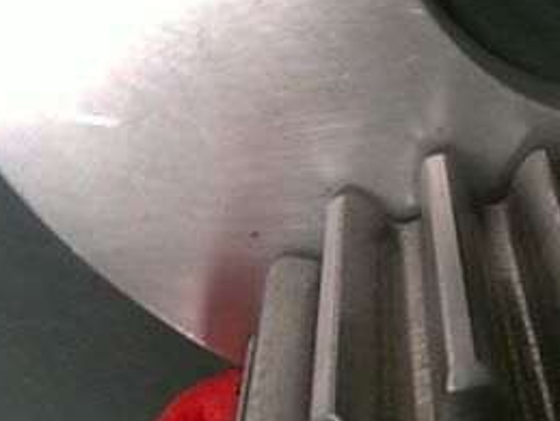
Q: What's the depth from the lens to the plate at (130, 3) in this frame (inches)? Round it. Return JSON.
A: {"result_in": 3}
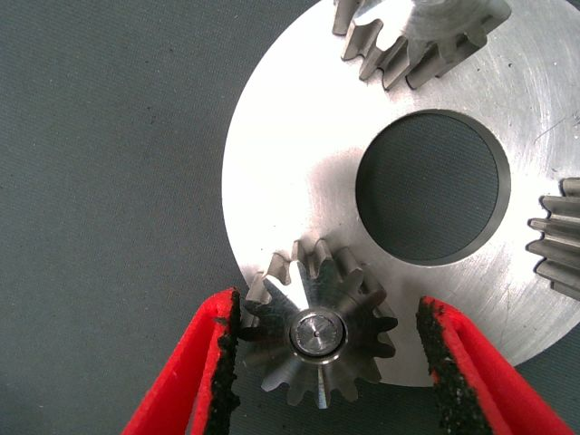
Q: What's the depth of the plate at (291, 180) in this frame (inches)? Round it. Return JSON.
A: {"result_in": 4}
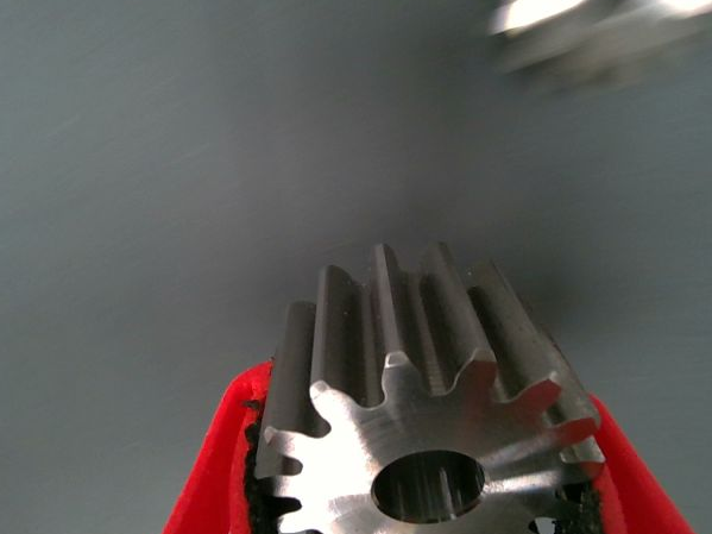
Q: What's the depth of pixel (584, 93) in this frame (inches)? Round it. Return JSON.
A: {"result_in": 5}
